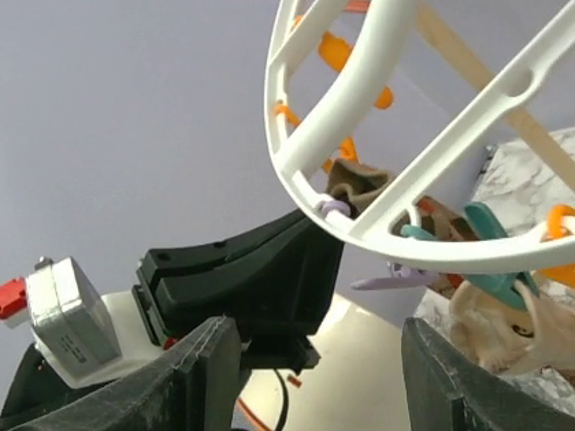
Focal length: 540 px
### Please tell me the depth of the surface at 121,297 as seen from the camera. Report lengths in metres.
0.294 m

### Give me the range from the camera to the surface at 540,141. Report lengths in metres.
0.596 m

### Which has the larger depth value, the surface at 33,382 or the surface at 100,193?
The surface at 100,193

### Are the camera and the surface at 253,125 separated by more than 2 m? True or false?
False

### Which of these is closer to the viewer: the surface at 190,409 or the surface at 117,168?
The surface at 190,409

